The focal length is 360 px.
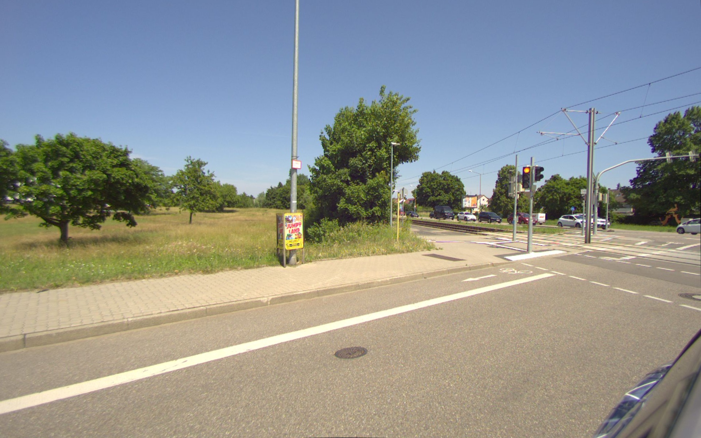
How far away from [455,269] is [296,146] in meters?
5.02

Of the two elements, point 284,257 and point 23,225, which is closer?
point 284,257

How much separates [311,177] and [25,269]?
22.4m

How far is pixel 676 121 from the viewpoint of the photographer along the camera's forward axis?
6310 cm

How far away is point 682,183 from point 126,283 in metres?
84.7

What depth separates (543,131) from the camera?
1966cm

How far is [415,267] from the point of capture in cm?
900

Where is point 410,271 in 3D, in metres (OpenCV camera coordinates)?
(1.53, 1.29, 8.49)

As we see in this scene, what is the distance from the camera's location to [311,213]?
33.0m

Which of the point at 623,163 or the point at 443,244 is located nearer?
the point at 443,244

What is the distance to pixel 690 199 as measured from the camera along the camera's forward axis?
60.8 meters

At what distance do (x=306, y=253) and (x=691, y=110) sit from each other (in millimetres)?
85507

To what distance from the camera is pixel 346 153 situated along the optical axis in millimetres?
24595

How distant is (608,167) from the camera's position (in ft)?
92.4

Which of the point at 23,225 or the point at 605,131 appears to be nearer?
the point at 605,131

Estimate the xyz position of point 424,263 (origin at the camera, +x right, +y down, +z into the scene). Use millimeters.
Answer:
(2079, 1241, 9607)

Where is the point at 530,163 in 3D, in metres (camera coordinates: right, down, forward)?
(7.05, -1.89, 13.82)

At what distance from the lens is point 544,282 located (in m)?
7.95

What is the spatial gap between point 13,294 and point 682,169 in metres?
81.8

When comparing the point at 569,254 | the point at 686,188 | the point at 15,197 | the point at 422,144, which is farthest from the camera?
the point at 686,188

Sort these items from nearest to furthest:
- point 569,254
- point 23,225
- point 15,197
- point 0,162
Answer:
point 569,254 < point 0,162 < point 15,197 < point 23,225

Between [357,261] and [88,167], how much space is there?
18400mm

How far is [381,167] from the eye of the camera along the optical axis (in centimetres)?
2368
